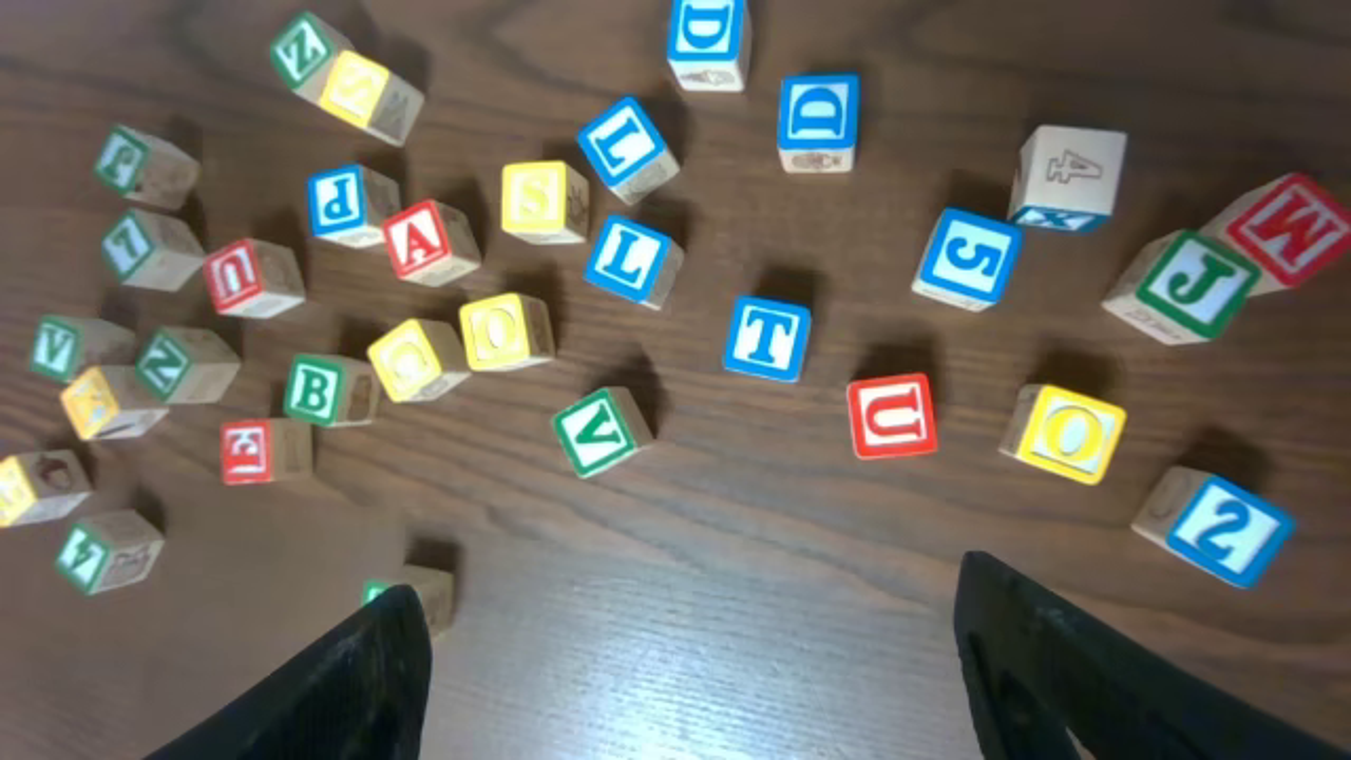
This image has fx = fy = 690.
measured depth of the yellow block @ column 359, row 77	32 cm
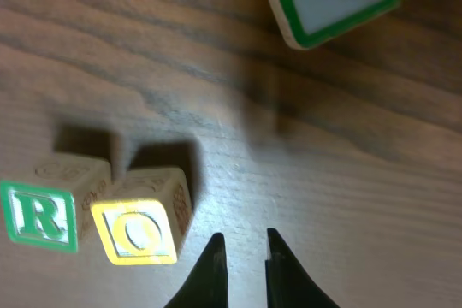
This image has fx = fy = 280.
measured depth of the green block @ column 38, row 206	11 cm
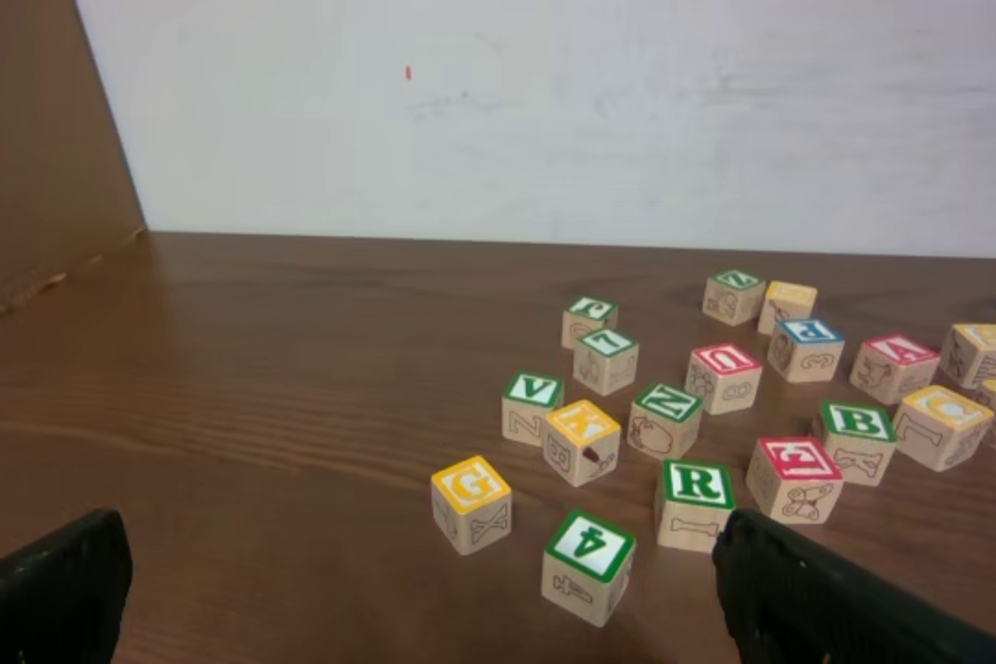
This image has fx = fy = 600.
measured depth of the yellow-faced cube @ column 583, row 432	32 cm
